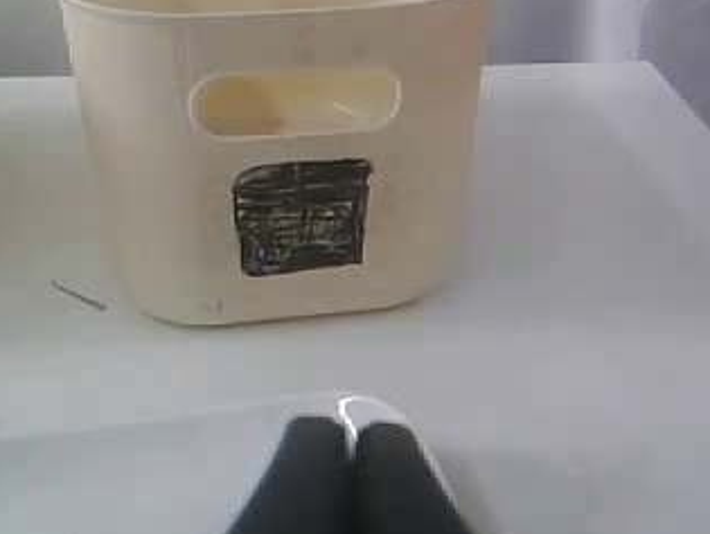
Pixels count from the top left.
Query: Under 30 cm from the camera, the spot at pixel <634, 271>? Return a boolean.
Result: false
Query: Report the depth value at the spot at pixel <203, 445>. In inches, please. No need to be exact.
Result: 16 in
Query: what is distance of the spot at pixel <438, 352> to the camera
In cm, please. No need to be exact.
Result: 46 cm
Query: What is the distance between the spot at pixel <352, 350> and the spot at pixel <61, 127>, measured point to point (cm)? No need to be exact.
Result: 28 cm
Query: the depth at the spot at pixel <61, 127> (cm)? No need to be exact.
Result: 66 cm
